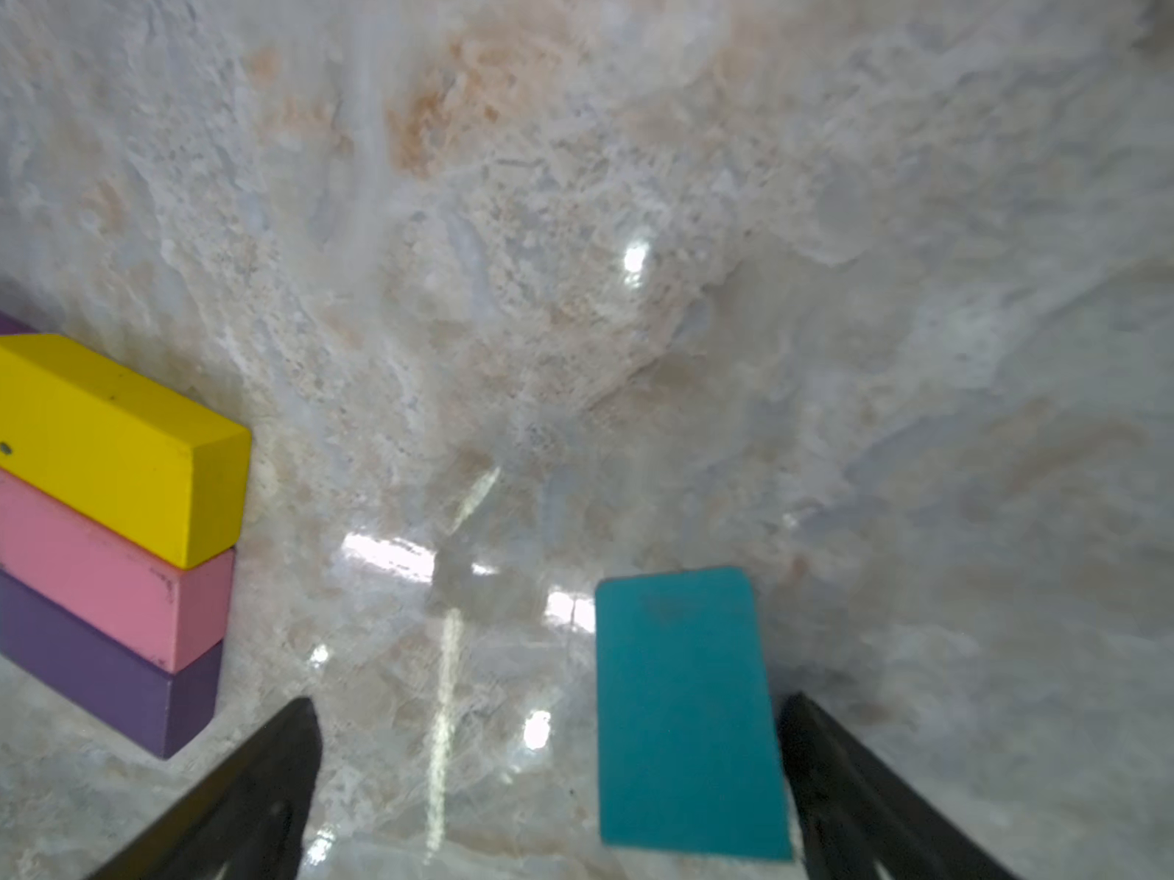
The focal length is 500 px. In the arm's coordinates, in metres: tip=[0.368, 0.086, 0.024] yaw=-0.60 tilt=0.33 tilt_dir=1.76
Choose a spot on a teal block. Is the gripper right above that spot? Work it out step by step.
Teal block: pixel (689, 752)
Spot straight below the gripper: (577, 671)
Error right in the picture ≈ 0.023 m
Error up in the picture ≈ 0.006 m (as if seen from straight overhead; perspective puts the point's pixel below the landing spot)
Picture right, in the arm's axes = (cos(yaw), sin(yaw)) = (cos(-0.60), sin(-0.60)) = (0.825, -0.565)
Picture up, in the arm's axes = (-sin(yaw), cos(yaw)) = (0.565, 0.825)
Move = error right × picture right + error up × picture up = 0.023 × (0.825, -0.565) + 0.006 × (0.565, 0.825) = (0.022, -0.008) m
Goal = tip + move = (0.368, 0.086) + (0.022, -0.008) = (0.390, 0.078) m
Distance to move = √(0.022² + (-0.008)²) = 0.023 m
Lined up (within 0.02 m)? 0.023 ≥ 0.02, so no
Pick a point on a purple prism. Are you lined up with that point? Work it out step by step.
Purple prism: pixel (159, 706)
Spot straight below the gripper: (577, 671)
Error right in the picture ≈ -0.106 m
Error up in the picture ≈ -0.020 m
Picture right, in the arm's axes = (cos(yaw), sin(yaw)) = (cos(-0.60), sin(-0.60)) = (0.825, -0.565)
Picture up, in the arm's axes = (-sin(yaw), cos(yaw)) = (0.565, 0.825)
Move = error right × picture right + error up × picture up = -0.106 × (0.825, -0.565) + (-0.020) × (0.565, 0.825) = (-0.099, 0.043) m
Goal = tip + move = (0.368, 0.086) + (-0.099, 0.043) = (0.269, 0.129) m
Distance to move = √((-0.099)² + 0.043²) = 0.108 m
Lined up (within 0.02 m)? 0.108 ≥ 0.02, so no
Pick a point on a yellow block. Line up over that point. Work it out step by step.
Yellow block: pixel (90, 430)
Spot straight below the gripper: (577, 671)
Error right in the picture ≈ -0.107 m
Error up in the picture ≈ 0.047 m
Picture right, in the arm's axes = (cos(yaw), sin(yaw)) = (cos(-0.60), sin(-0.60)) = (0.825, -0.565)
Picture up, in the arm's axes = (-sin(yaw), cos(yaw)) = (0.565, 0.825)
Move = error right × picture right + error up × picture up = -0.107 × (0.825, -0.565) + 0.047 × (0.565, 0.825) = (-0.062, 0.099) m
Goal = tip + move = (0.368, 0.086) + (-0.062, 0.099) = (0.306, 0.185) m
Distance to move = √((-0.062)² + 0.099²) = 0.117 m
Lined up before the move (within 0.02 m)? 0.117 ≥ 0.02, so no
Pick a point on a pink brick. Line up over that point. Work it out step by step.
Pink brick: pixel (155, 605)
Spot straight below the gripper: (577, 671)
Error right in the picture ≈ -0.099 m
Error up in the picture ≈ 0.009 m
Picture right, in the arm's axes = (cos(yaw), sin(yaw)) = (cos(-0.60), sin(-0.60)) = (0.825, -0.565)
Picture up, in the arm's axes = (-sin(yaw), cos(yaw)) = (0.565, 0.825)
Move = error right × picture right + error up × picture up = -0.099 × (0.825, -0.565) + 0.009 × (0.565, 0.825) = (-0.077, 0.063) m
Goal = tip + move = (0.368, 0.086) + (-0.077, 0.063) = (0.291, 0.149) m
Distance to move = √((-0.077)² + 0.063²) = 0.099 m
Lined up before the move (within 0.02 m)? 0.099 ≥ 0.02, so no
